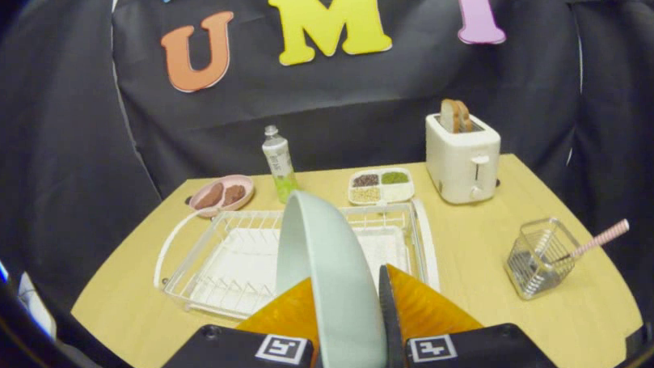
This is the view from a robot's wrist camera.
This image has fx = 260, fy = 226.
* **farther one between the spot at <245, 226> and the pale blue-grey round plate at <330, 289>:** The spot at <245, 226>.
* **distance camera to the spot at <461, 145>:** 45.2 cm.
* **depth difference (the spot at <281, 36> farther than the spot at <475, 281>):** 33.4 cm.
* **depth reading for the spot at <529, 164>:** 76.1 cm.
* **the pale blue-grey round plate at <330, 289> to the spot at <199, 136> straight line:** 94.2 cm.
